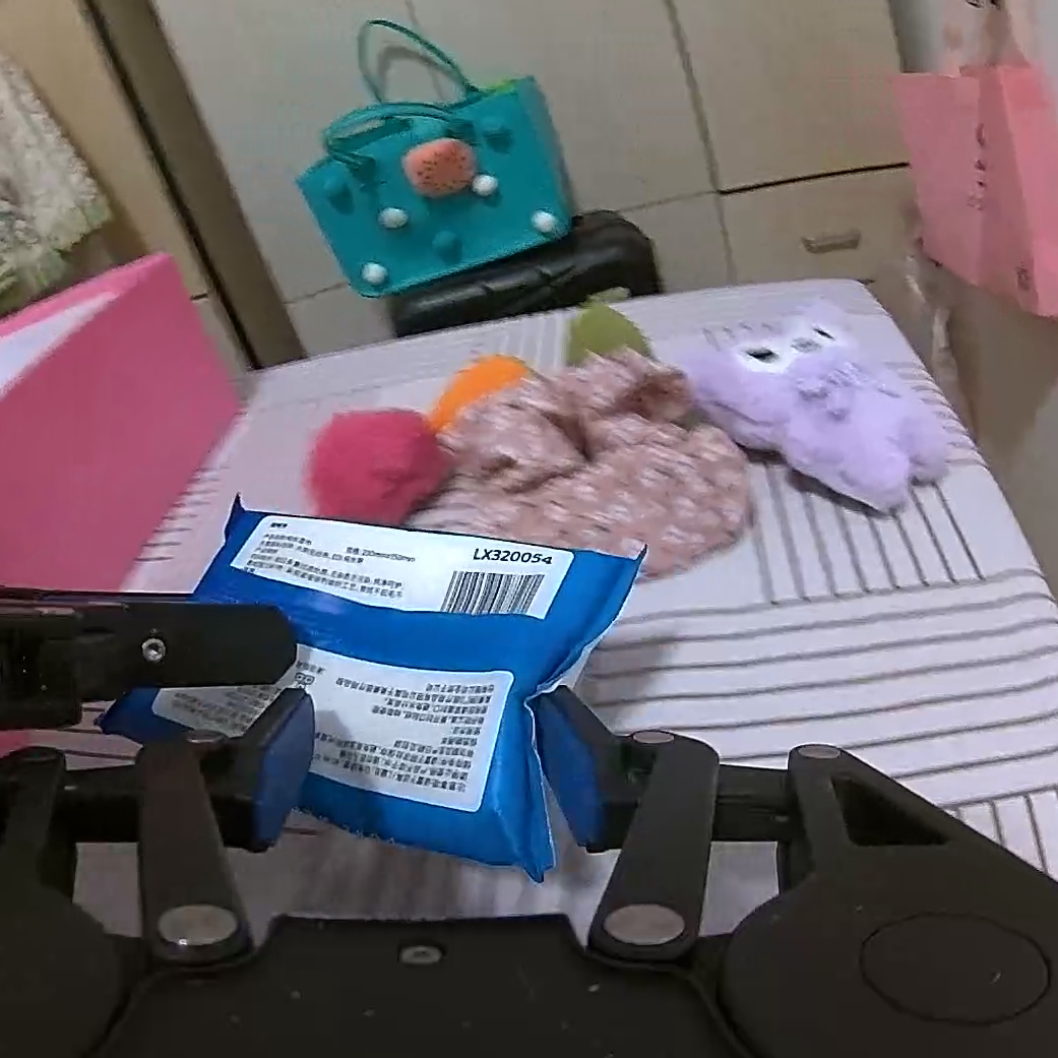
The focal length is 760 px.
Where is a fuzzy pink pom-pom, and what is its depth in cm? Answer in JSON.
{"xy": [376, 467], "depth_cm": 27.6}
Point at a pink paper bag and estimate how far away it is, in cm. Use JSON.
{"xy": [997, 195], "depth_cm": 55.4}
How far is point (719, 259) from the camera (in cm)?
101.5
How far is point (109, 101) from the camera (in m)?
1.023
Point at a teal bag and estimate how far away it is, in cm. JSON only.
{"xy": [416, 191], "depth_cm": 81.6}
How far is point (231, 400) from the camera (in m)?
0.430
